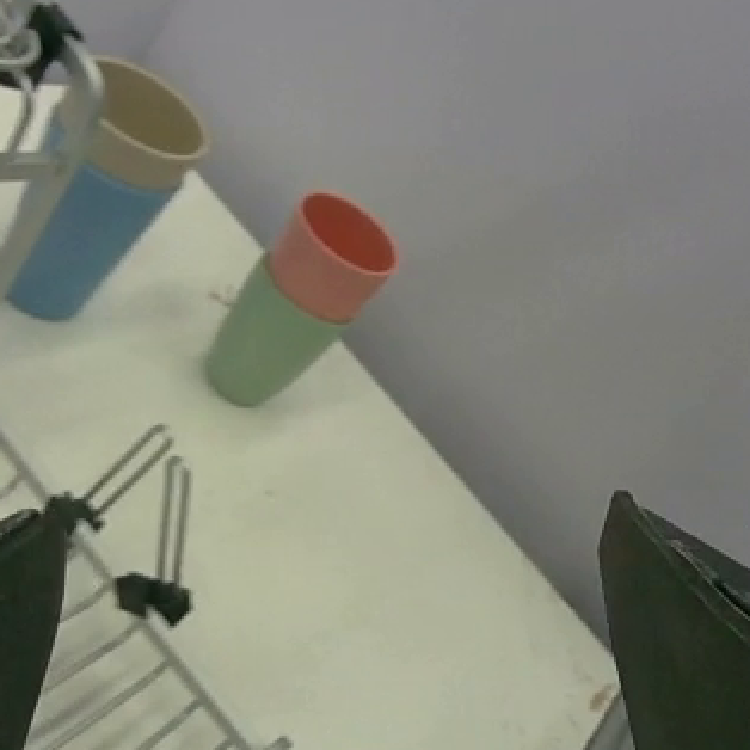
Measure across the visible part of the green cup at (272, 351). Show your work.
True size ≈ 6.5 cm
Endpoints: (227, 313), (298, 373)
Apparent size = √((298 - 227)² + (373 - 313)²) = 93 px
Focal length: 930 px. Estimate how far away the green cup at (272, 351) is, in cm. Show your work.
Depth = focal length × true size / apparent size = 930 × 6.5 / 93 = 65.0 cm
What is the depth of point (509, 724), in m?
0.641
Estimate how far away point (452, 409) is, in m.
0.842
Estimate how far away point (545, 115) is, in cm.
73.9
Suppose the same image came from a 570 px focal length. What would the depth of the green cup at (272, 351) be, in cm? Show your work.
Depth = focal length × true size / apparent size = 570 × 6.5 / 93 = 39.8 cm
